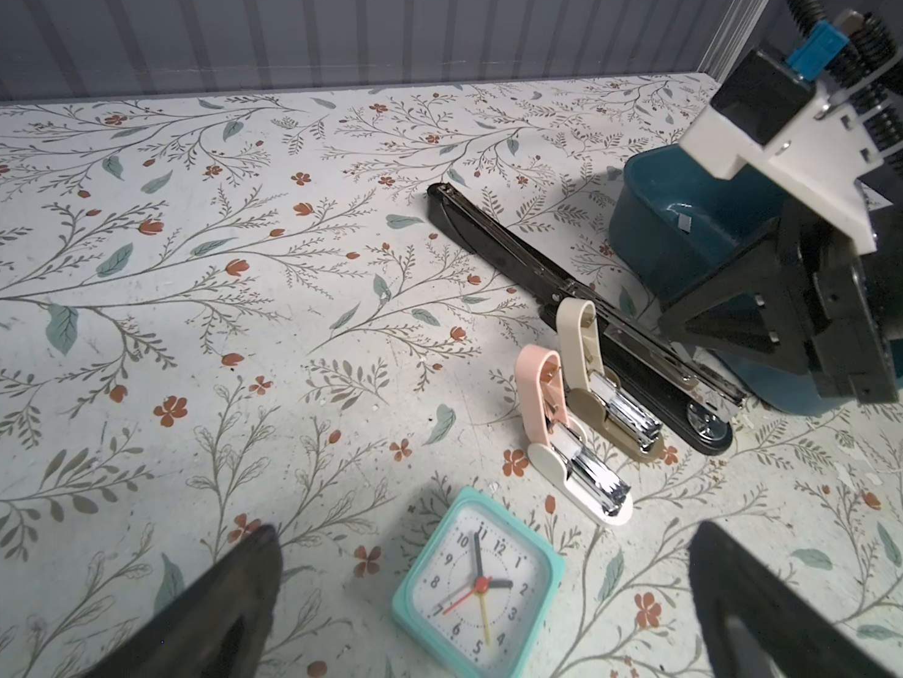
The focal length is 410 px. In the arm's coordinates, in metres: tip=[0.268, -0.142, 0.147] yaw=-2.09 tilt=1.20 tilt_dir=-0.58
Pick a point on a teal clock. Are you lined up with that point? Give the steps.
Teal clock: pixel (477, 590)
Spot straight below the gripper: (440, 622)
Error right in the picture ≈ 0.016 m
Error up in the picture ≈ 0.010 m
Picture right, in the arm's axes = (cos(yaw), sin(yaw)) = (cos(-2.09), sin(-2.09)) = (-0.496, -0.868)
Picture up, in the arm's axes = (-sin(yaw), cos(yaw)) = (0.868, -0.496)
Move = error right × picture right + error up × picture up = 0.016 × (-0.496, -0.868) + 0.010 × (0.868, -0.496) = (0.001, -0.019) m
Goal = tip + move = (0.268, -0.142) + (0.001, -0.019) = (0.269, -0.161) m
Distance to move = √(0.001² + (-0.019)²) = 0.019 m
Lined up (within 0.02 m)? 0.019 < 0.02, so yes
